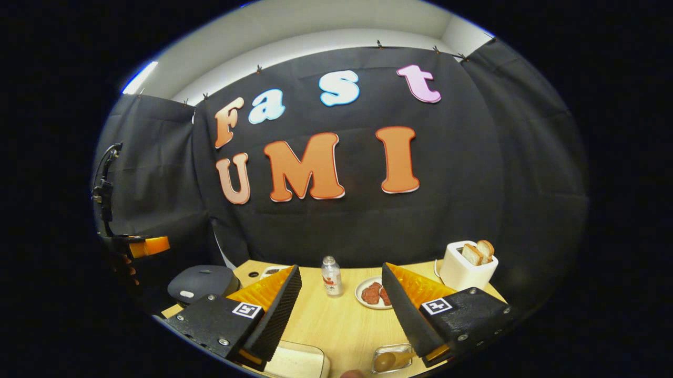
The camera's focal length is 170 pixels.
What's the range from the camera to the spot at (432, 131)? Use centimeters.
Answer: ~60.7 centimeters
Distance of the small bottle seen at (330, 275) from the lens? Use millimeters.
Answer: ~488 millimeters
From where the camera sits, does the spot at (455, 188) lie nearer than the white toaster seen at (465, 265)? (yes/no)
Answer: no
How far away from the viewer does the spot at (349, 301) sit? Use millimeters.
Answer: ~482 millimeters
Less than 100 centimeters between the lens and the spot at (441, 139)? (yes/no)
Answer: yes
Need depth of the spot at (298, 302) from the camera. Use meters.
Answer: ~0.491 meters
